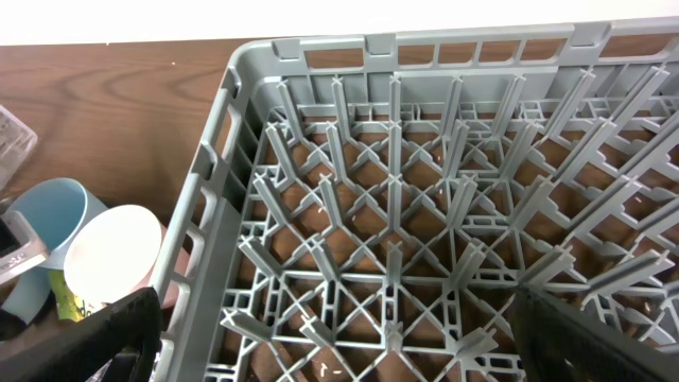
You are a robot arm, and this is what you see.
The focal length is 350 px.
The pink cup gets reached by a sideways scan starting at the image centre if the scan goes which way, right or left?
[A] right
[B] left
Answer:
[B]
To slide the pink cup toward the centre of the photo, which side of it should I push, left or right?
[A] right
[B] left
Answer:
[B]
